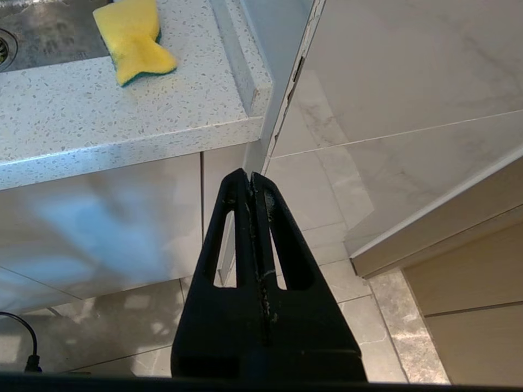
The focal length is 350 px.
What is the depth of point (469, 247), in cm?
75.7
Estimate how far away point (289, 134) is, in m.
0.334
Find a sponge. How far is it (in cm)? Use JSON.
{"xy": [135, 38], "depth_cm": 33.8}
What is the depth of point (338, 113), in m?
0.324
